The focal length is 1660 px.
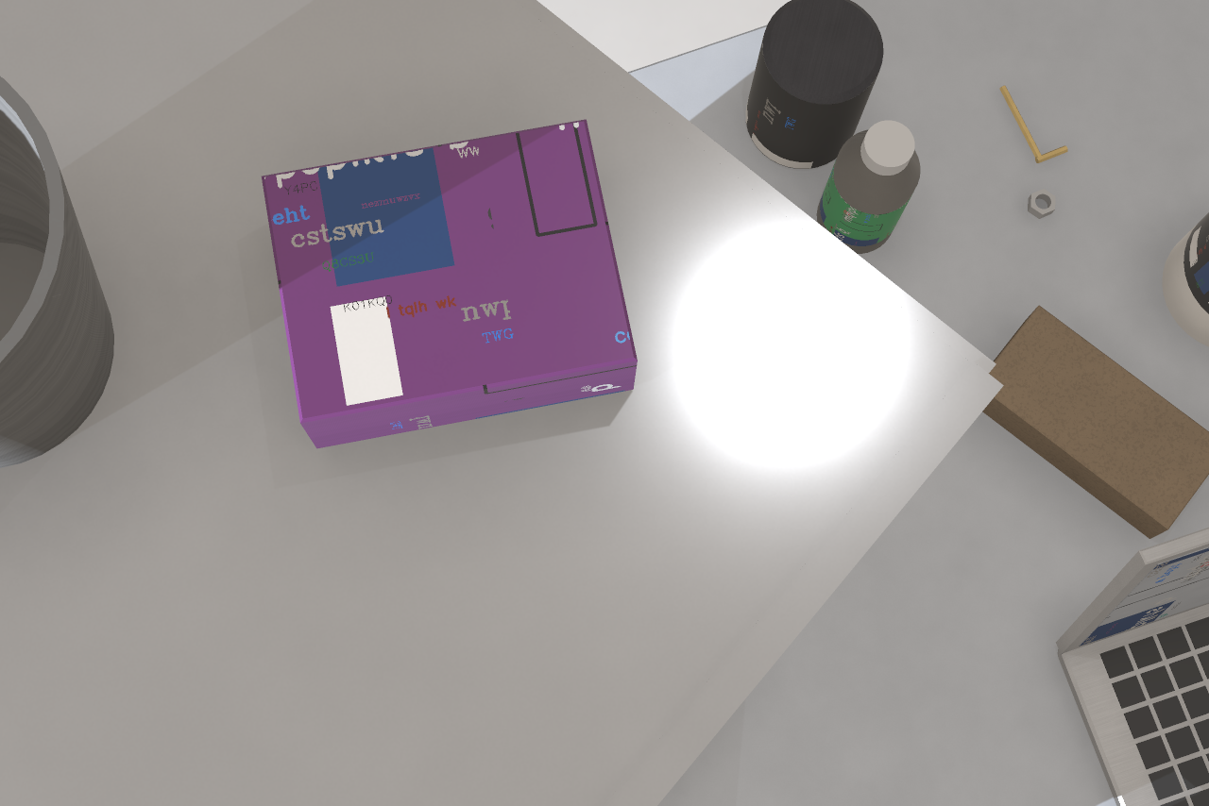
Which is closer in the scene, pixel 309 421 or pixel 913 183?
pixel 309 421

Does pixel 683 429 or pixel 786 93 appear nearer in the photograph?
pixel 683 429

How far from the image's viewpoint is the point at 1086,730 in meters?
1.02

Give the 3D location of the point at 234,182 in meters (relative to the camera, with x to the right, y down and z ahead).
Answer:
(-0.097, -0.058, 0.436)

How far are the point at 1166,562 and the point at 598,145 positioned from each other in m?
0.53

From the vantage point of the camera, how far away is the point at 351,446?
1.374ft

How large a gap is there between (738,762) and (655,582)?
625mm

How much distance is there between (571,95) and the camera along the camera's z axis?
17.49 inches

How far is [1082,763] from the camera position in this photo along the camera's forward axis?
3.323 feet

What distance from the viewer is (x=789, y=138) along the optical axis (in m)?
1.06

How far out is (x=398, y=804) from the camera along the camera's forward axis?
397mm

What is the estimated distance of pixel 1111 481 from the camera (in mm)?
1022

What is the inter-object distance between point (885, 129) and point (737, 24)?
110.0 cm

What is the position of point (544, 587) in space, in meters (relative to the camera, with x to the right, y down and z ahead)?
(-0.015, 0.046, 0.411)

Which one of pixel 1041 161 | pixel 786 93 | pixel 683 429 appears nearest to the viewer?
pixel 683 429

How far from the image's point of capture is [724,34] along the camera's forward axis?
2.04m

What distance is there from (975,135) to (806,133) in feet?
0.46
